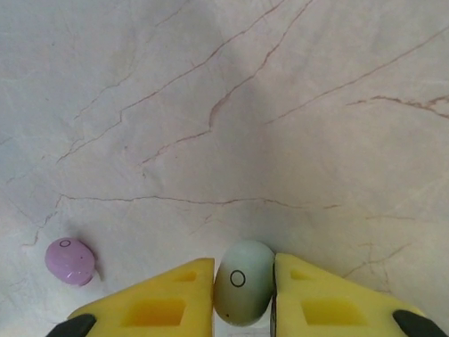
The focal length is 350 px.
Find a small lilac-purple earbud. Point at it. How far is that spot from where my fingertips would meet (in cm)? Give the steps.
Where the fingertips would meet: at (242, 276), depth ≈ 9.3 cm
Small lilac-purple earbud: at (69, 260), depth ≈ 14.0 cm
Forward = object depth − fingertip depth = 14.0 − 9.3 = 4.7 cm
Right of the fingertips ≈ -6.9 cm
Down from the fingertips ≈ 1.2 cm
Distance = √(forward² + right² + down²) = √(4.7² + (-6.9)² + 1.2²) = 8.4 cm
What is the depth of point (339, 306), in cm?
7.0
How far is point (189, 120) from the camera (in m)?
0.096
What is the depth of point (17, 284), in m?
0.212
